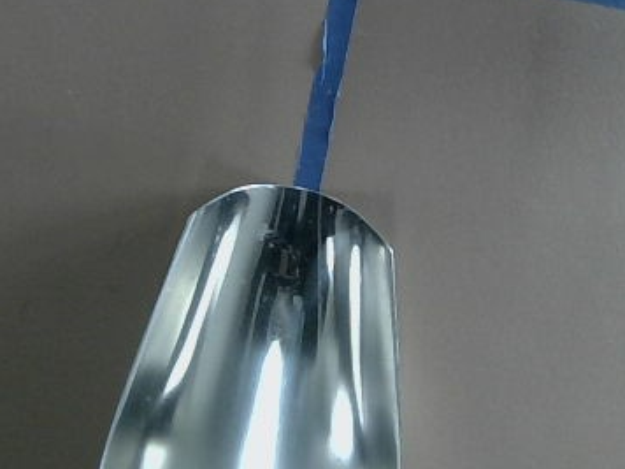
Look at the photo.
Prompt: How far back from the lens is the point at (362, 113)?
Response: 12 inches

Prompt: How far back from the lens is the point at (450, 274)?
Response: 12 inches

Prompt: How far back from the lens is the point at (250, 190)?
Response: 11 inches

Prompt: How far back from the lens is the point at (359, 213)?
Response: 12 inches

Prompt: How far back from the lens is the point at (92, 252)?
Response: 12 inches

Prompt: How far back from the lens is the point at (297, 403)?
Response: 11 inches

